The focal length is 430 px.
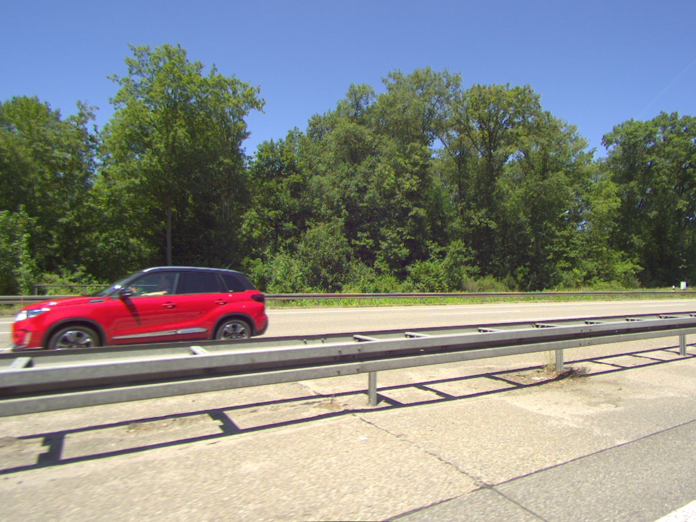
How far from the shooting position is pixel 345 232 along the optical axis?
164ft

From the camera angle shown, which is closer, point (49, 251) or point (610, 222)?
point (49, 251)

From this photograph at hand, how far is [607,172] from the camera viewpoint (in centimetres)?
6319

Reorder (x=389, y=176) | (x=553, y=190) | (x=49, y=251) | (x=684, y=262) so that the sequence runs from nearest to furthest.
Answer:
1. (x=49, y=251)
2. (x=389, y=176)
3. (x=553, y=190)
4. (x=684, y=262)

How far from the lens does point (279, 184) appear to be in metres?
55.3

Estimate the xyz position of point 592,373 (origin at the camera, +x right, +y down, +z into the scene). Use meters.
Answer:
(3.74, 1.66, 6.52)

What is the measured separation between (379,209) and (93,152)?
3241 cm

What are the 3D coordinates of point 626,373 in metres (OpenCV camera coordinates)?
(4.32, 1.67, 6.61)

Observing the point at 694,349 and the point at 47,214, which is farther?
the point at 47,214

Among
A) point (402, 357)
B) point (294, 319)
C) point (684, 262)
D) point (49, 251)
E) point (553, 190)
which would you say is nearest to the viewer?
point (402, 357)

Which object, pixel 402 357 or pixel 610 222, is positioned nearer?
pixel 402 357

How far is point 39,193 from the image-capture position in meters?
40.2

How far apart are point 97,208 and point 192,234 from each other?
11.2 metres

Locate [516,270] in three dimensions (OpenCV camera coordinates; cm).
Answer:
(2173, 125, 5517)

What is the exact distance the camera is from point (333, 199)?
52.5m

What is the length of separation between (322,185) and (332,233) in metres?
9.07

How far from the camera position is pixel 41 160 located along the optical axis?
139ft

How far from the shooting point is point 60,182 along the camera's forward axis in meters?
36.6

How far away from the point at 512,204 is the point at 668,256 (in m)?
38.7

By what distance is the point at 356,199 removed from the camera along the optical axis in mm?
48776

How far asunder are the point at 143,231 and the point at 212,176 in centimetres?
1016

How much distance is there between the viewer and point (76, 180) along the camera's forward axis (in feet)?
123

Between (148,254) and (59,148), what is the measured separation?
35.2 feet
